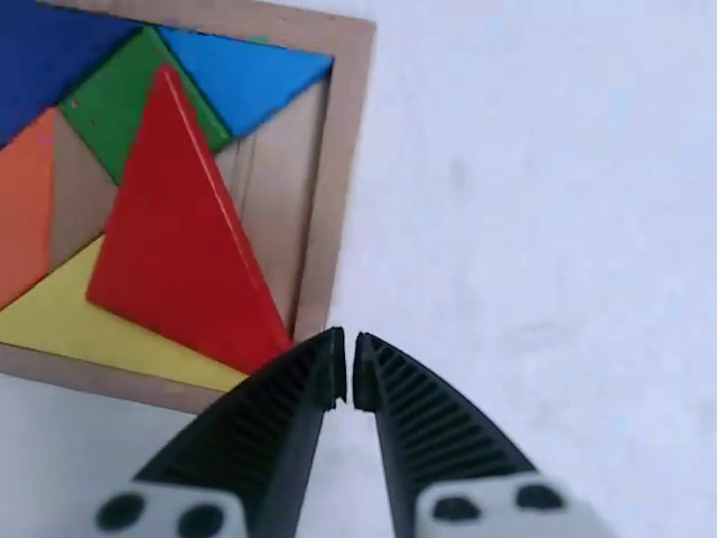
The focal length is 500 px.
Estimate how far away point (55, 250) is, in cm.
15.6
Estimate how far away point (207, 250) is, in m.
0.144
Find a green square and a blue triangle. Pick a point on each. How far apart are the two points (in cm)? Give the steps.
Green square: pixel (105, 109), depth ≈ 14.4 cm
Blue triangle: pixel (248, 79), depth ≈ 13.7 cm
Difference across the image ≈ 4.2 cm
Depth difference = 14.4 − 13.7 = 0.7 cm
Distance = √(difference across the image² + depth difference²) = √(4.2² + 0.7²) = 4.3 cm
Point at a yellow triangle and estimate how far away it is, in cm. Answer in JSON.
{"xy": [50, 319], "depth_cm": 16.1}
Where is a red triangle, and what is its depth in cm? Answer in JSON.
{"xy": [177, 271], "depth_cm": 14.8}
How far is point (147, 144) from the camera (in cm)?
13.9
